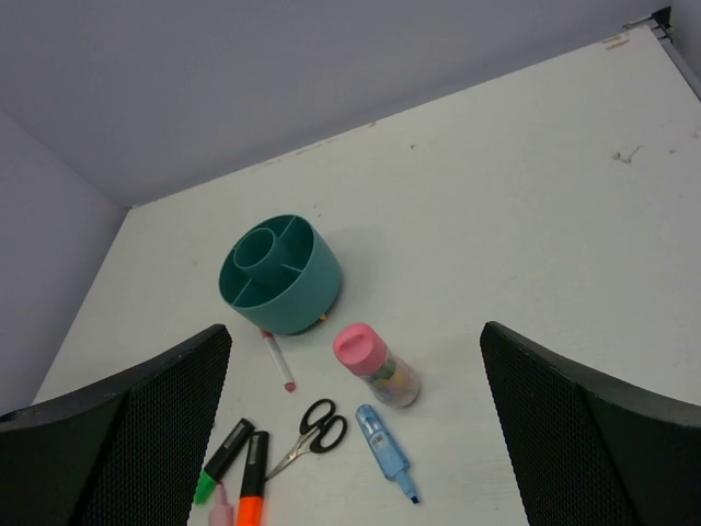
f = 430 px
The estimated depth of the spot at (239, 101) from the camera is 81.9 centimeters.
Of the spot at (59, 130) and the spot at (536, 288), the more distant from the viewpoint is the spot at (59, 130).
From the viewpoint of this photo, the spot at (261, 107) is 82.8 centimeters away.
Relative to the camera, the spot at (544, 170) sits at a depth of 56.4 centimeters.
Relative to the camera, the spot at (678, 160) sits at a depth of 48.8 centimeters.
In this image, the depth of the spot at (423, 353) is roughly 49.1 centimeters.
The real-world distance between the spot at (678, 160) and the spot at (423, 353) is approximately 36.7 centimeters.
